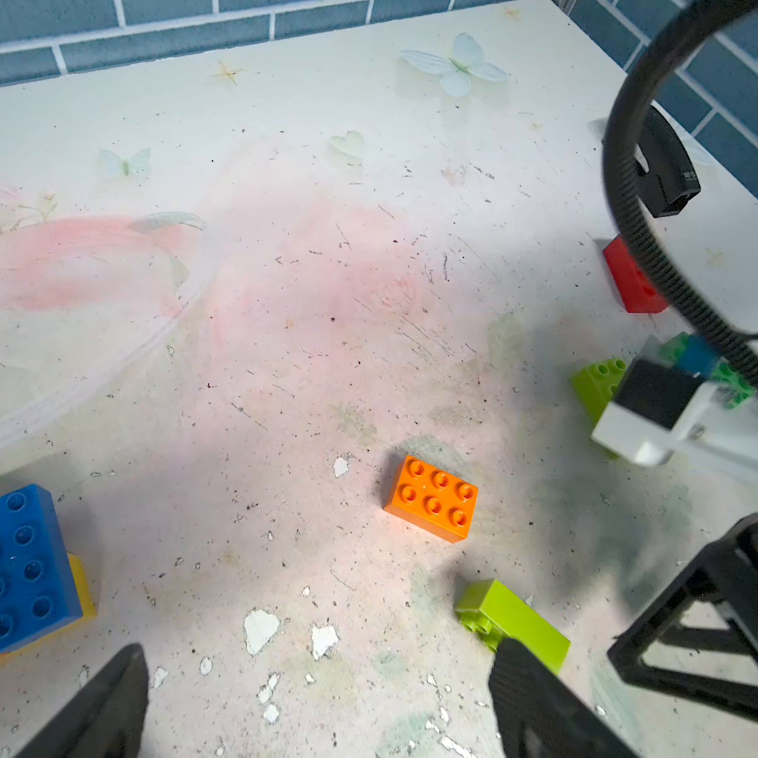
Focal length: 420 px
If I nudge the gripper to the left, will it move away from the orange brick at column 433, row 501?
yes
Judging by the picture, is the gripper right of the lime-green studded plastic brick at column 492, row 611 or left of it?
left
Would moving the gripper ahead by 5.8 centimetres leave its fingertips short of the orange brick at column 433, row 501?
yes
